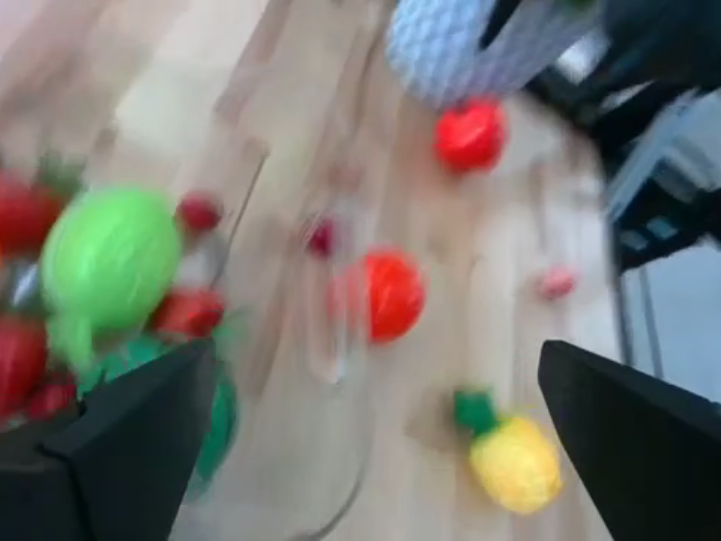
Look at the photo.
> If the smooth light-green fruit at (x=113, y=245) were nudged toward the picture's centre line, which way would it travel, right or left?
right
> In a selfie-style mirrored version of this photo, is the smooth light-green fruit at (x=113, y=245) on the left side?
no
